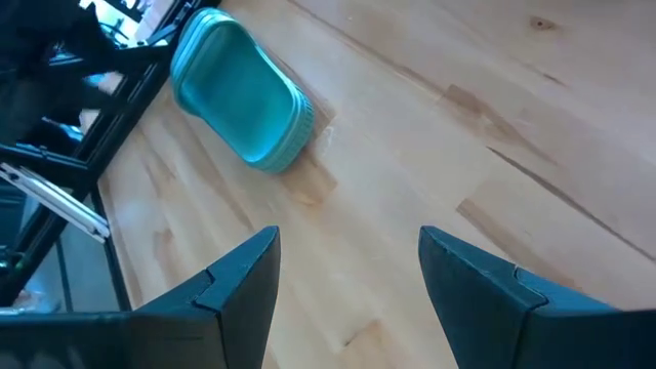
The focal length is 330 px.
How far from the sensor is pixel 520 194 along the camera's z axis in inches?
7.82

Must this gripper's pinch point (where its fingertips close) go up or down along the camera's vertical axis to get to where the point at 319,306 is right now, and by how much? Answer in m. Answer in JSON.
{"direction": "down", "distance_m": 0.075}

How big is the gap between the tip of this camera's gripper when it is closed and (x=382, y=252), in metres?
0.133

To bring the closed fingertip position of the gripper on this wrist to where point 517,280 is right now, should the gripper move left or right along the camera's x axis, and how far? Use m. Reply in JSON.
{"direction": "right", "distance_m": 0.030}

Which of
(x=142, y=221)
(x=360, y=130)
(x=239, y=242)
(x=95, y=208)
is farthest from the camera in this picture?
(x=95, y=208)

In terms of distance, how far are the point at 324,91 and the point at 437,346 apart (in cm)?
22.0

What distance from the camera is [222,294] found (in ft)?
0.202

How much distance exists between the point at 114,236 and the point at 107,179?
0.098m

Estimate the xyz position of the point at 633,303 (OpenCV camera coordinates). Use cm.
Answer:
(15.0, 5.9, 16.0)

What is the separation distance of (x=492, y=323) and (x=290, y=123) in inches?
9.04

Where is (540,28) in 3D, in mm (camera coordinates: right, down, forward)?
(142, -102, 217)

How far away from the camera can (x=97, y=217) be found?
44.7cm

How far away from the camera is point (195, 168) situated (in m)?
0.377

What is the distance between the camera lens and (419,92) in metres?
0.252

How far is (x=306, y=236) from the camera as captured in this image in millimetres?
273

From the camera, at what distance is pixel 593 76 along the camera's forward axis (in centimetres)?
19.4

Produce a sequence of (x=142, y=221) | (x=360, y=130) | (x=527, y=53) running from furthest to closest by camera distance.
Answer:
(x=142, y=221) > (x=360, y=130) > (x=527, y=53)

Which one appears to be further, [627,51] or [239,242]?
[239,242]

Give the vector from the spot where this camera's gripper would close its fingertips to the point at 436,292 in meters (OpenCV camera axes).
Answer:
(0.021, 0.013, -0.015)

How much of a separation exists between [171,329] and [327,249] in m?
0.223

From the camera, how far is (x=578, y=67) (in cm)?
20.0

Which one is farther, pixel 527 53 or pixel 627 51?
pixel 527 53

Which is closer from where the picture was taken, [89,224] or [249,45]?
[249,45]

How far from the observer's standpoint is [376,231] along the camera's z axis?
0.242 m

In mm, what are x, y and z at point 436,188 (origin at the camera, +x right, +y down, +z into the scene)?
(75, 3, 227)

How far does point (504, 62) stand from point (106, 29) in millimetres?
354

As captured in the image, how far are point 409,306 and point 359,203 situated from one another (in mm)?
81
